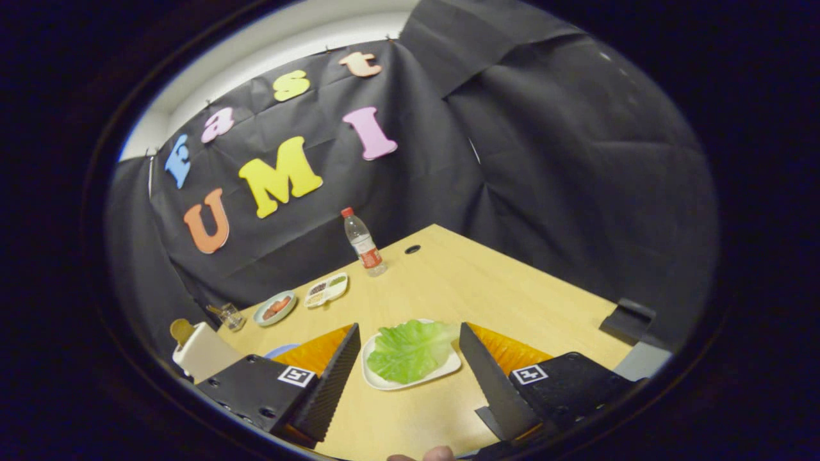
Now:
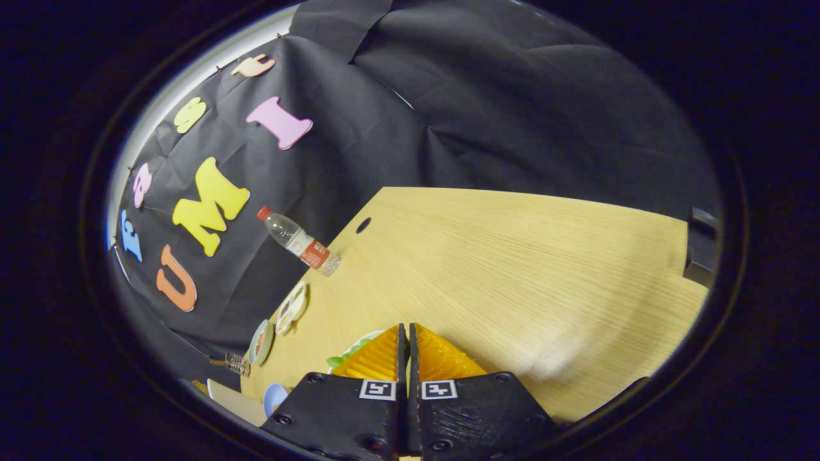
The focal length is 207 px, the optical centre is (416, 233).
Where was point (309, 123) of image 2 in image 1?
[394, 145]
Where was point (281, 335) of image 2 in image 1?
[306, 308]
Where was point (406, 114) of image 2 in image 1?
[472, 166]
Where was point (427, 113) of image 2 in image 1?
[489, 171]
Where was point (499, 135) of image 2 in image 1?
[540, 210]
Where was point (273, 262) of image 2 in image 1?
[317, 246]
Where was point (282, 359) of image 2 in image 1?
[300, 328]
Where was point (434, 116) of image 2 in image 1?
[493, 176]
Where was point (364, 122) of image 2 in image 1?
[439, 162]
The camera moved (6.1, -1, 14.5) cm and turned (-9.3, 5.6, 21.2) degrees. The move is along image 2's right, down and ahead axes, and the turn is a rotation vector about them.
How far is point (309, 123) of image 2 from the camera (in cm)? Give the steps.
In image 1: (394, 145)
Lens distortion: too large to triangulate
Depth by eye ≈ 62.3 cm
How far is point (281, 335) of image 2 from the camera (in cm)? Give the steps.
In image 1: (306, 308)
Lens distortion: too large to triangulate
Depth by eye ≈ 40.0 cm
